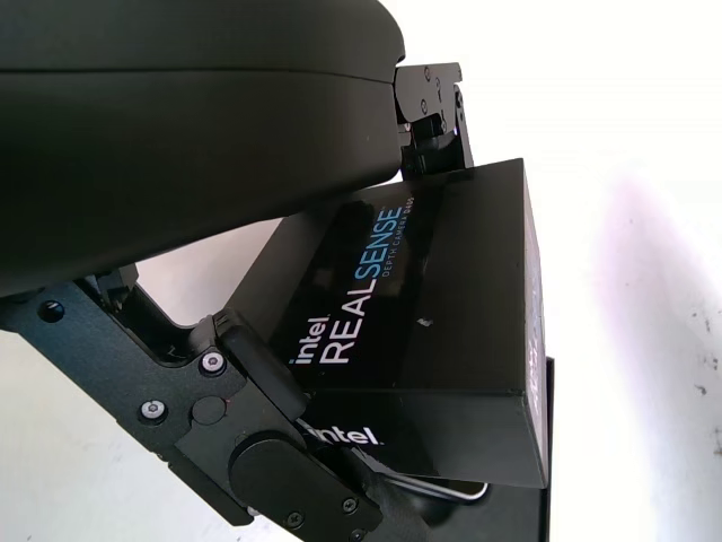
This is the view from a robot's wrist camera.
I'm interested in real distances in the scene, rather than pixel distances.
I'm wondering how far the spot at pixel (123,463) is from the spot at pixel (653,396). 24.9 cm
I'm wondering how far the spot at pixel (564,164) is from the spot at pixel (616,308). 9.5 cm
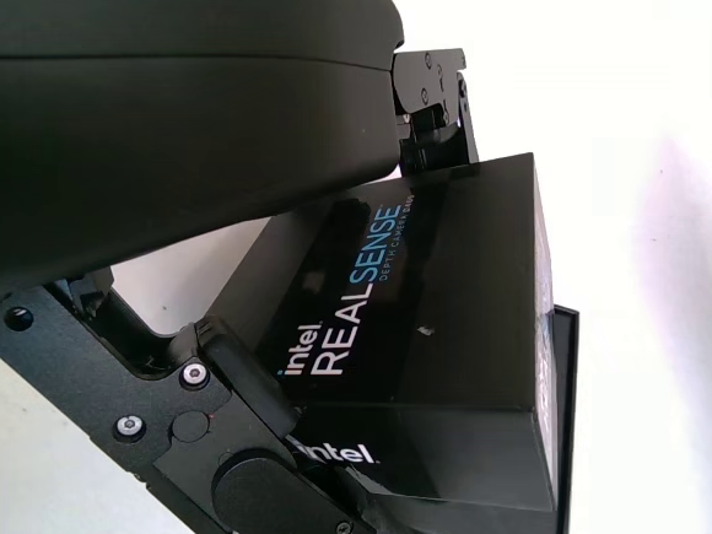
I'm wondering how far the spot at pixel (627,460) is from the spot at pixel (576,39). 21.3 cm
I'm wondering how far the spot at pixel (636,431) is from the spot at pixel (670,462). 1.8 cm
